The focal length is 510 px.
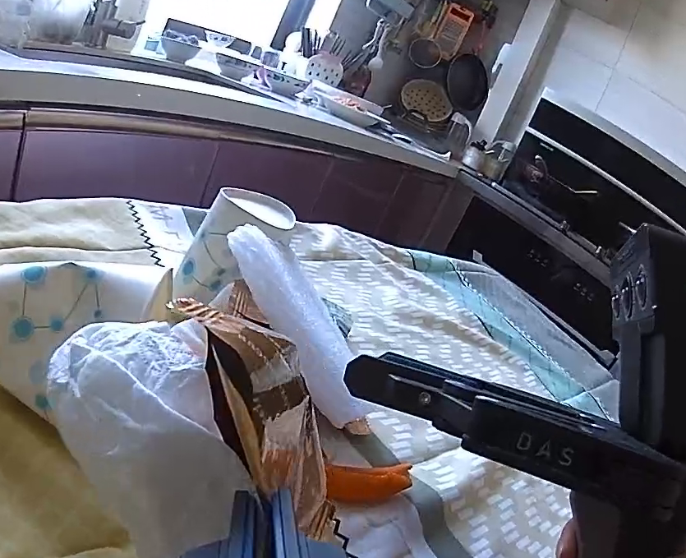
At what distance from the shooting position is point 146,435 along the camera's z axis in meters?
0.111

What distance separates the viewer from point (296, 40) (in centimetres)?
160.7

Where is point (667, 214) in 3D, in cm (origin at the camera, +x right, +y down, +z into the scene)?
(122.7, -30.2, 161.9)

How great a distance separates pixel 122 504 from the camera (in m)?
0.115

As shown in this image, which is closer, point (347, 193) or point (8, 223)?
point (8, 223)

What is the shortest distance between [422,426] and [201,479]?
0.233m

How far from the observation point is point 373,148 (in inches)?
46.59

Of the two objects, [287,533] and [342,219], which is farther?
[342,219]

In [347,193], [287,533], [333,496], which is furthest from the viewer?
[347,193]

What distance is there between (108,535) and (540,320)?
65.5 cm

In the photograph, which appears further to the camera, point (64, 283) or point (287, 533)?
point (64, 283)

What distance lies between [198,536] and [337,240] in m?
0.439

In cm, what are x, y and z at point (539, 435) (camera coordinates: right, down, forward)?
(6.4, 4.6, 14.6)

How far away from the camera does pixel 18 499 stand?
147 millimetres

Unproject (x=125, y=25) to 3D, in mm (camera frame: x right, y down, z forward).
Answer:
(-464, -613, 995)

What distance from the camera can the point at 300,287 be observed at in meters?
0.276

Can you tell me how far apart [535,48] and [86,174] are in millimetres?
1877

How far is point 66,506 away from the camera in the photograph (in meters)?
0.154

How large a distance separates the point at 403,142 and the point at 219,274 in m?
1.374

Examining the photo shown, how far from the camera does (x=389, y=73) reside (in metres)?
1.919

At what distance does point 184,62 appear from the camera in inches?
48.22

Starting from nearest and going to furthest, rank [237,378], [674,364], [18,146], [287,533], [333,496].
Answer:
1. [287,533]
2. [237,378]
3. [674,364]
4. [333,496]
5. [18,146]

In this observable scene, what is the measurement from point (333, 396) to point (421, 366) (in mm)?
51
